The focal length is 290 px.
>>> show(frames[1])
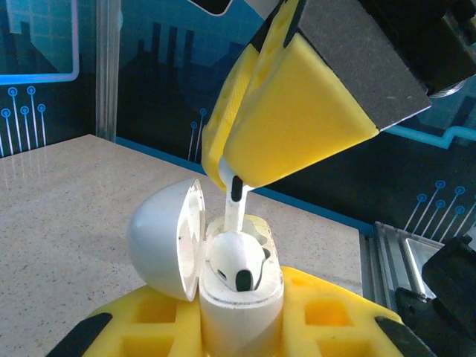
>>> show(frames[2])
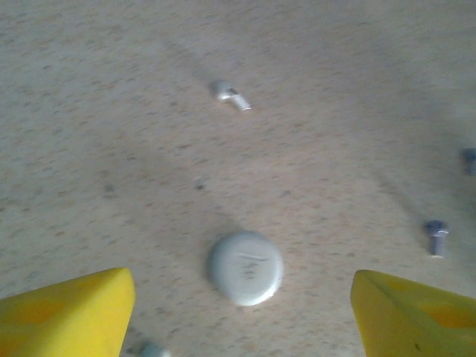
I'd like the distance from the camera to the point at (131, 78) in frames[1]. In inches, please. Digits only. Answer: 28.9
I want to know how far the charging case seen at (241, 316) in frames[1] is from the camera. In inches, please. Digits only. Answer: 2.4
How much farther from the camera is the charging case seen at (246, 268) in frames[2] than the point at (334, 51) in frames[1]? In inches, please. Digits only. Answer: 4.5
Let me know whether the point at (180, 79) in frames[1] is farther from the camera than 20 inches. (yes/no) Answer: Yes
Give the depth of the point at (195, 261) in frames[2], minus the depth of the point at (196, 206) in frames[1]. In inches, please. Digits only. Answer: 4.7
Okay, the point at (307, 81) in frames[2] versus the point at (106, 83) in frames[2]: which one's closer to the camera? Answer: point at (106, 83) in frames[2]
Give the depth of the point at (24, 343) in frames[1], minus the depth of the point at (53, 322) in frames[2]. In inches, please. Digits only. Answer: 8.5
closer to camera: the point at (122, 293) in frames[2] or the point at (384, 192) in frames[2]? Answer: point at (122, 293) in frames[2]
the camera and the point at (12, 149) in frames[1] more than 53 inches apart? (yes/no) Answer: No
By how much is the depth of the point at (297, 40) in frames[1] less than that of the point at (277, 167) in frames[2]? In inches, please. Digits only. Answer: 6.8
